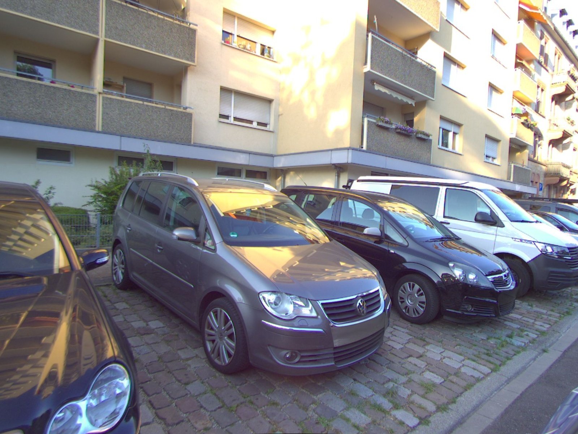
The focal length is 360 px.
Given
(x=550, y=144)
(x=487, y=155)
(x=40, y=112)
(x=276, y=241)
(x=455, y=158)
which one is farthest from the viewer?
(x=550, y=144)

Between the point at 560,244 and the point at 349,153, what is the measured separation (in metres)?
6.36

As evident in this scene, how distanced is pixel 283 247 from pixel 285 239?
27cm

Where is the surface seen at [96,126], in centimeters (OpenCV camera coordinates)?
(-567, -258, 1065)

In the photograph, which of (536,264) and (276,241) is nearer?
(276,241)

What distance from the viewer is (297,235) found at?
155 inches

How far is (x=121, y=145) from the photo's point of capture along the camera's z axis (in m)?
10.8

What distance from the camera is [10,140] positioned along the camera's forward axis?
9895 millimetres

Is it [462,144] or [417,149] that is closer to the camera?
[417,149]

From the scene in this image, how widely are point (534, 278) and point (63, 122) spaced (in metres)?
11.8

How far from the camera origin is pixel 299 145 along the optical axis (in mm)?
13915

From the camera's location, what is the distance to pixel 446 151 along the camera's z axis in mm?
16292

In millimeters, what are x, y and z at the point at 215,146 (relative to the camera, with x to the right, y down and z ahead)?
(-2556, -2381, 12589)

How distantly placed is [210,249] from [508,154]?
23.0 metres

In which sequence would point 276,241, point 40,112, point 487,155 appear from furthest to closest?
point 487,155 → point 40,112 → point 276,241

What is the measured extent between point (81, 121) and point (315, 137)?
752 centimetres

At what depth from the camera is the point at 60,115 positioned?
10.1 metres

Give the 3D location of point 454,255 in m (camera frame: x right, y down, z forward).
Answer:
(2.05, 0.46, 4.41)

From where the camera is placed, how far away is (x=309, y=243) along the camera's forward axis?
363 cm

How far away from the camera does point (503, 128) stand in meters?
20.6

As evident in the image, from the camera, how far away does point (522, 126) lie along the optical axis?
21.6 meters

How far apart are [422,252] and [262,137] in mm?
10890
